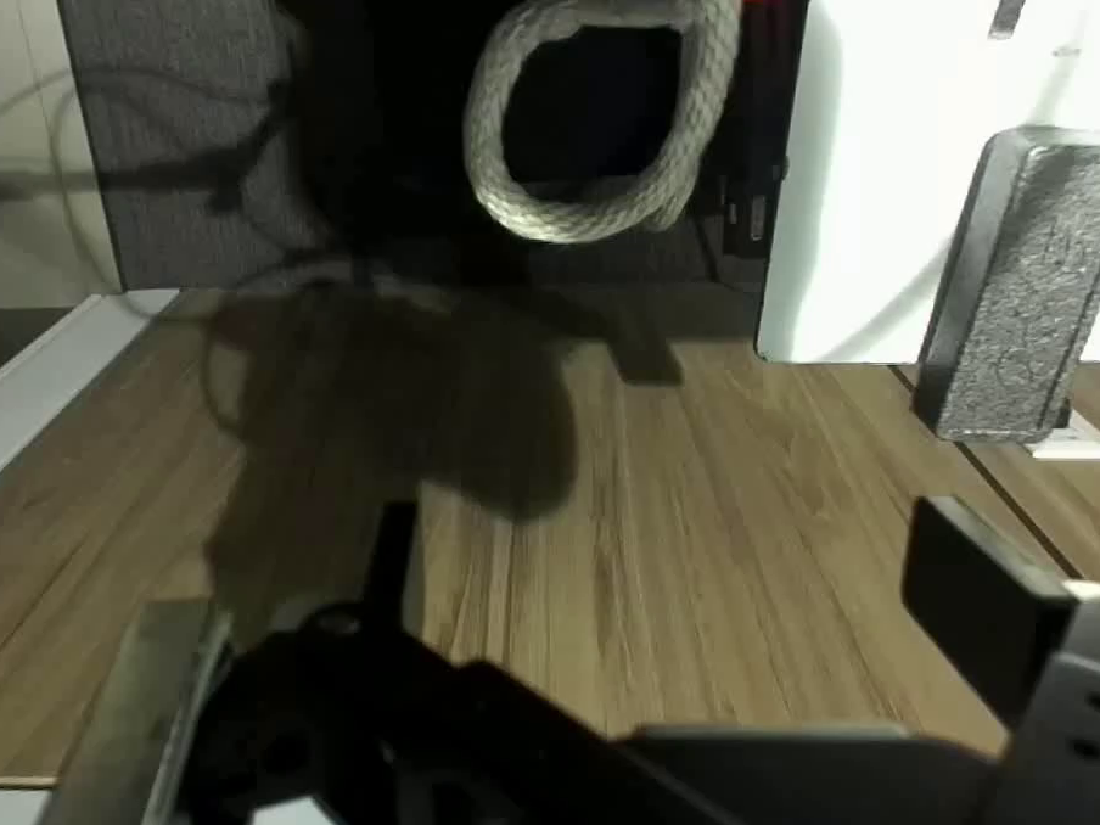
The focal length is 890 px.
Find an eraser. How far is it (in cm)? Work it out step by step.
Pixel: (1039, 280)
Edge pixels: (969, 442), (1080, 131)
Apparent size = √((1080 - 969)² + (442 - 131)²) = 330 px
True size ≈ 13.4 cm
Distance from the camera = focal length · true size / apparent size = 890 · 13.4 / 330 = 36.1 cm
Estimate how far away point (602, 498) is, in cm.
81.3
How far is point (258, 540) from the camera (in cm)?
77.5
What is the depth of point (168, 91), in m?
1.222
